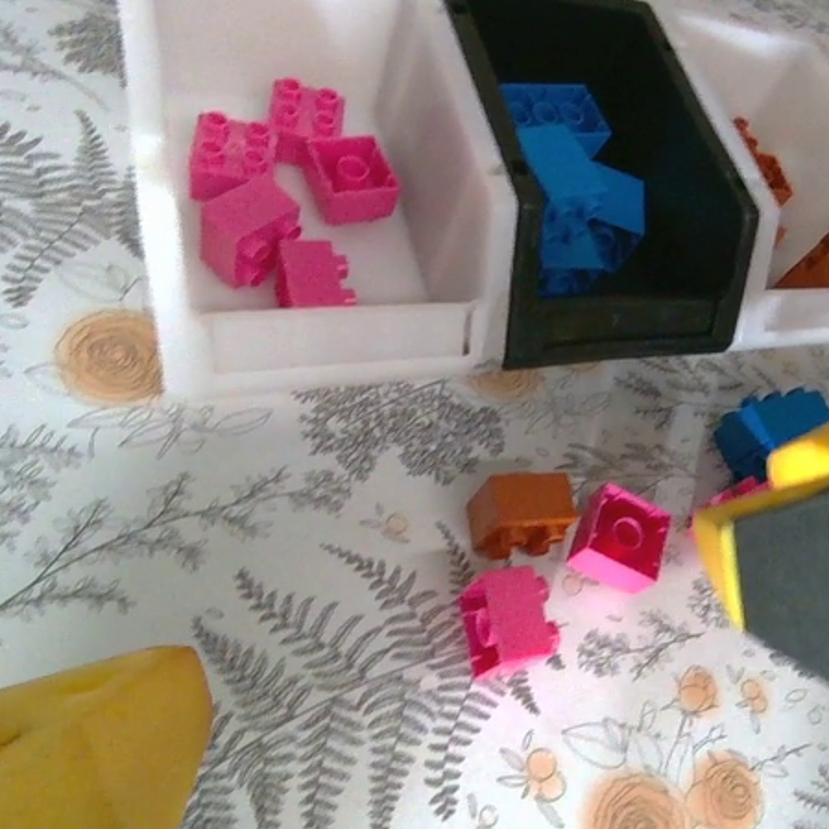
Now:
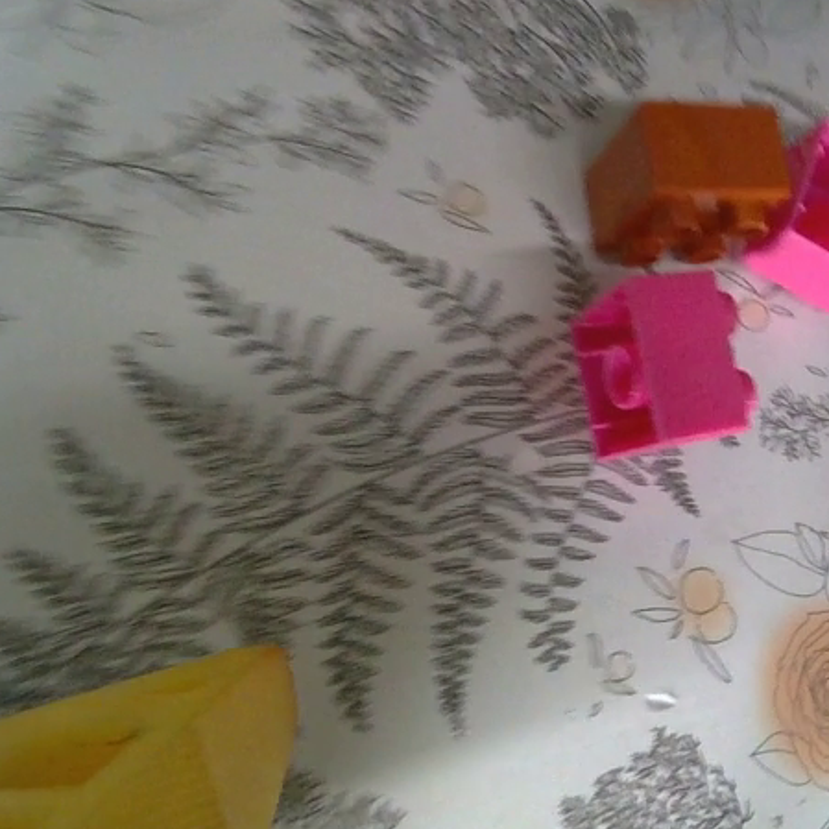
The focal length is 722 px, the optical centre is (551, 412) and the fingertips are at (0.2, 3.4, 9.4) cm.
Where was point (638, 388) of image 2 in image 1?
[491, 634]
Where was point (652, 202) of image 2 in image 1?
[500, 528]
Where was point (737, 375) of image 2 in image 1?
[548, 626]
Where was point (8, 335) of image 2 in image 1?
[133, 614]
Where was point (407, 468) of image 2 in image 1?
[357, 687]
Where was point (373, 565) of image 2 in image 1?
[334, 750]
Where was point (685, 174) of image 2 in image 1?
[517, 513]
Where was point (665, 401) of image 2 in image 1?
[505, 642]
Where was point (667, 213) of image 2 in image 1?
[508, 533]
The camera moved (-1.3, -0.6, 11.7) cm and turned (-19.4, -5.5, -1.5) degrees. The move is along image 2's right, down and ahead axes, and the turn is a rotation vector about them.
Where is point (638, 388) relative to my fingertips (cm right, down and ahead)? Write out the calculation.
Same point in image 1: (491, 634)
Lens distortion: small
Corrected for the turn = (491, 634) rotated by (19.4, 5.5, 1.5) degrees = (560, 382)
Disparity in x = 560 - 638 = -78 px
Pixels from centre = 560 - 551 = 9 px
Depth = (focal length * move right - pixels from centre * move ahead) / disparity = (722 * (-1.3) - 9 * 11.7) / (-78) = (-938.6 - 105.3) / (-78) = -1043.9 / (-78) = 13.4 cm
Right of the camera = (x - centre x) * depth / focal length = (638 - 551) * 13.4 / 722 = 1.6 cm
Down from the camera = (y - centre y) * depth / focal length = (388 - 412) * 13.4 / 722 = -0.4 cm
From the fingertips = (right, down, depth) - fingertips = (1.6, -0.4, 13.4) - (0.2, 3.4, 9.4) = (1.4, -3.8, 4.0) cm
Would closing now pinch that exact spot? no
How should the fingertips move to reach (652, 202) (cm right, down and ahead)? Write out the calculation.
Same point in image 1: (500, 528)
Lens distortion: small
Corrected for the turn = (500, 528) rotated by (19.4, 5.5, 1.5) degrees = (570, 281)
Disparity in x = 570 - 652 = -82 px
Pixels from centre = 570 - 551 = 19 px
Depth = (focal length * move right - pixels from centre * move ahead) / disparity = (722 * (-1.3) - 19 * 11.7) / (-82) = (-938.6 - 222.3) / (-82) = -1160.9 / (-82) = 14.2 cm
Right of the camera = (x - centre x) * depth / focal length = (652 - 551) * 14.2 / 722 = 2.0 cm
Down from the camera = (y - centre y) * depth / focal length = (202 - 412) * 14.2 / 722 = -4.1 cm
From the fingertips = (right, down, depth) - fingertips = (2.0, -4.1, 14.2) - (0.2, 3.4, 9.4) = (1.8, -7.5, 4.8) cm
Would closing now pinch that exact spot? no
